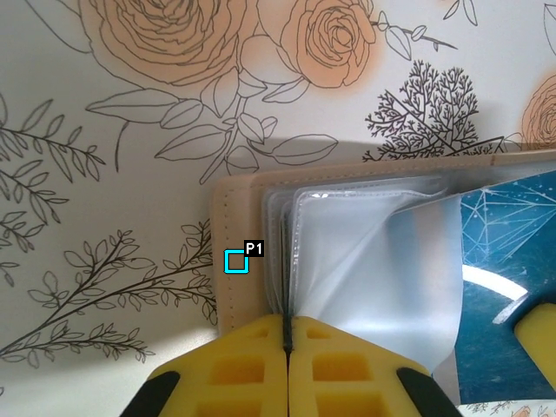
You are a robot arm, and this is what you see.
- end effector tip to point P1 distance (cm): 2.4
